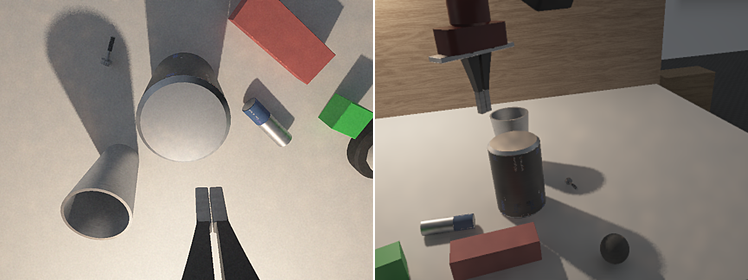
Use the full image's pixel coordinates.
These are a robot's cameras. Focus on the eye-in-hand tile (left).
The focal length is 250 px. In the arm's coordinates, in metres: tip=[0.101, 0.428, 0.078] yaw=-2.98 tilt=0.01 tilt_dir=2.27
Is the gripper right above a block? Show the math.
Block: at (282, 37)
Going straight down, the gripper lands at: (204, 157)
Offset right in the picture ≈ 0.080 m
Offset up in the picture ≈ 0.083 m
Picture right, in the arm's axes = (cos(yaw), sin(yaw)) = (cos(-2.98), sin(-2.98)) = (-0.987, -0.161)
Picture up, in the arm's axes = (-sin(yaw), cos(yaw)) = (0.161, -0.987)
Move = offset right × picture right + offset up × picture up = 0.080 × (-0.987, -0.161) + 0.083 × (0.161, -0.987) = (-0.066, -0.095) m
New position = tip + move = (0.101, 0.428) + (-0.066, -0.095) = (0.035, 0.333) m
Length of the move = √((-0.066)² + (-0.095)²) = 0.116 m
Lined up (within 0.02 m)? 0.116 ≥ 0.02, so no
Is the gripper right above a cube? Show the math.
Cube: at (346, 116)
Going straight down, the gripper lands at: (204, 157)
Offset right in the picture ≈ 0.161 m
Offset up in the picture ≈ 0.000 m
Picture right, in the arm's axes = (cos(yaw), sin(yaw)) = (cos(-2.98), sin(-2.98)) = (-0.987, -0.161)
Picture up, in the arm's axes = (-sin(yaw), cos(yaw)) = (0.161, -0.987)
Move = offset right × picture right + offset up × picture up = 0.161 × (-0.987, -0.161) + 0.000 × (0.161, -0.987) = (-0.159, -0.026) m
New position = tip + move = (0.101, 0.428) + (-0.159, -0.026) = (-0.058, 0.402) m
Length of the move = √((-0.159)² + (-0.026)²) = 0.161 m
Lined up (within 0.02 m)? 0.161 ≥ 0.02, so no
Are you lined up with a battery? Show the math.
Battery: at (267, 122)
Going straight down, the gripper lands at: (204, 157)
Offset right in the picture ≈ 0.079 m
Offset up in the picture ≈ -0.010 m, after correcting for the viewing angle (in raw pixels, the point is above the landing spot)
Picture right, in the arm's axes = (cos(yaw), sin(yaw)) = (cos(-2.98), sin(-2.98)) = (-0.987, -0.161)
Picture up, in the arm's axes = (-sin(yaw), cos(yaw)) = (0.161, -0.987)
Move = offset right × picture right + offset up × picture up = 0.079 × (-0.987, -0.161) + (-0.010) × (0.161, -0.987) = (-0.080, -0.003) m
New position = tip + move = (0.101, 0.428) + (-0.080, -0.003) = (0.021, 0.425) m
Length of the move = √((-0.080)² + (-0.003)²) = 0.080 m
Lined up (within 0.02 m)? 0.080 ≥ 0.02, so no
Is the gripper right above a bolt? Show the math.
Bolt: at (108, 54)
Going straight down, the gripper lands at: (204, 157)
Offset right in the picture ≈ -0.094 m
Offset up in the picture ≈ 0.069 m
Picture right, in the arm's axes = (cos(yaw), sin(yaw)) = (cos(-2.98), sin(-2.98)) = (-0.987, -0.161)
Picture up, in the arm's axes = (-sin(yaw), cos(yaw)) = (0.161, -0.987)
Move = offset right × picture right + offset up × picture up = -0.094 × (-0.987, -0.161) + 0.069 × (0.161, -0.987) = (0.104, -0.053) m
New position = tip + move = (0.101, 0.428) + (0.104, -0.053) = (0.205, 0.375) m
Length of the move = √(0.104² + (-0.053)²) = 0.117 m
Lined up (within 0.02 m)? 0.117 ≥ 0.02, so no
